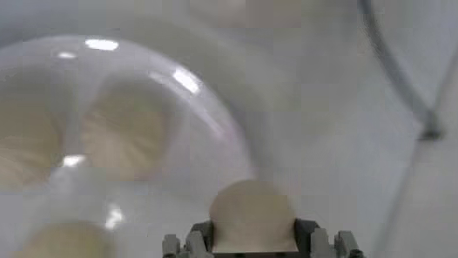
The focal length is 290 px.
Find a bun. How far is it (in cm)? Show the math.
Position in the image: (252, 214)
Edge pixels: (210, 218), (295, 215)
Apparent size = √((295 - 210)² + (218 - 215)²) = 85 px
Actual size ≈ 6.9 cm
Distance from the camera = focal length × actual size / apparent size = 290 × 6.9 / 85 = 23.5 cm
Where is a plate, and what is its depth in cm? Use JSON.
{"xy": [220, 143], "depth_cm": 31.2}
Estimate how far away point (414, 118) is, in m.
0.38
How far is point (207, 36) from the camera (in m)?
0.32
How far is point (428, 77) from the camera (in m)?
0.39
